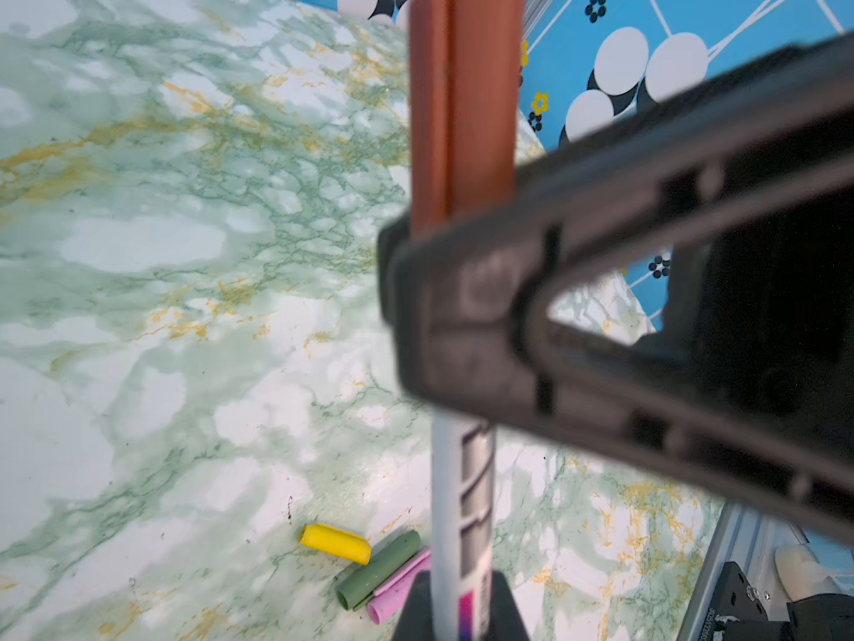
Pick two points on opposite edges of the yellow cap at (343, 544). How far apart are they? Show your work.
Physical size: about 4.1 cm
Endpoints: (303, 531), (371, 553)
Size in pixels = sqrt((371 - 303)^2 + (553 - 531)^2) = 71 px
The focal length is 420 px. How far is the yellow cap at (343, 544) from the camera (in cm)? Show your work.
Depth = focal length * physical size / size in pixels = 420 * 4.1 / 71 = 24.3 cm
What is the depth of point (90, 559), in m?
0.191
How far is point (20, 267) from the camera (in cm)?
21.9
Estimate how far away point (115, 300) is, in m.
0.238
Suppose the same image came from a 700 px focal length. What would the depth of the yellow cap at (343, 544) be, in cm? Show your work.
Depth = focal length * physical size / size in pixels = 700 * 4.1 / 71 = 40.4 cm
